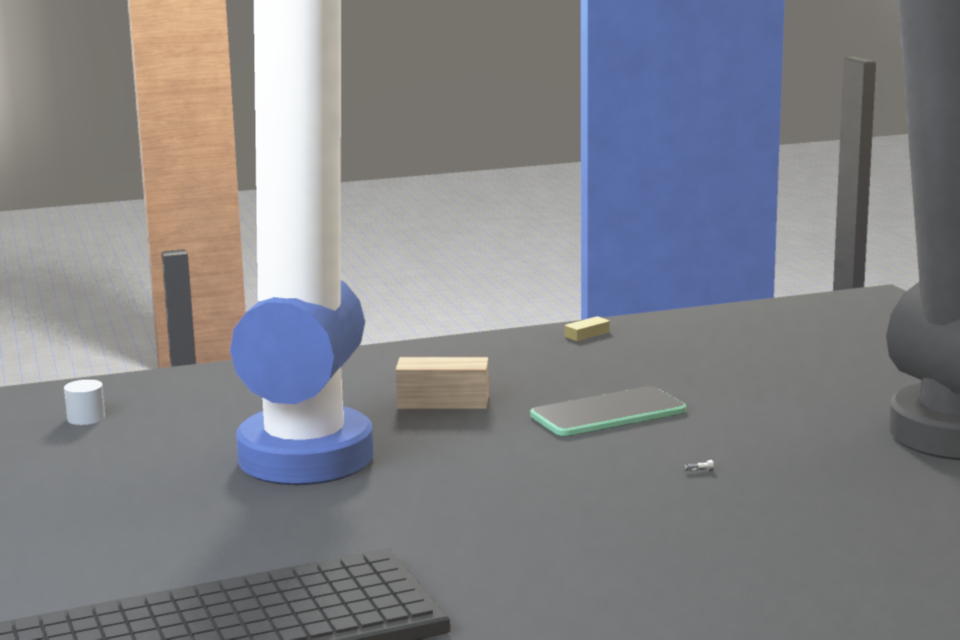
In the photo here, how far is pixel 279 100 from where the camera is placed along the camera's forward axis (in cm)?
136.7

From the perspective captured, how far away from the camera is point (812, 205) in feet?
18.579

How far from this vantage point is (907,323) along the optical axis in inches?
59.03

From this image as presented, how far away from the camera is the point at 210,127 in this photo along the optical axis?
3944mm

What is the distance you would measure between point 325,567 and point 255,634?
11.1 centimetres

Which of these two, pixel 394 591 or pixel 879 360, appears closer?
pixel 394 591

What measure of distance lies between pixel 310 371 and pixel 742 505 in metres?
0.390

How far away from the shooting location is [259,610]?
3.878 feet

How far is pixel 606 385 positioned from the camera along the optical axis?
168.4 cm

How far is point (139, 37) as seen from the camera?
3.834 meters

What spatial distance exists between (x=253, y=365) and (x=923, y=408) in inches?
24.22

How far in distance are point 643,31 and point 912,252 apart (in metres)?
2.411

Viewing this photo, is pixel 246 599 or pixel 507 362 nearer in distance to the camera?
pixel 246 599

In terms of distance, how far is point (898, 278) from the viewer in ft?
15.626

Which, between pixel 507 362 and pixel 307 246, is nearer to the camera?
pixel 307 246

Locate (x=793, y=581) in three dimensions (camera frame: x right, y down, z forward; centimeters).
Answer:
(24.1, 20.1, 124.7)

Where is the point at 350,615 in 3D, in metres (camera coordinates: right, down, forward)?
(-0.094, 0.214, 1.178)
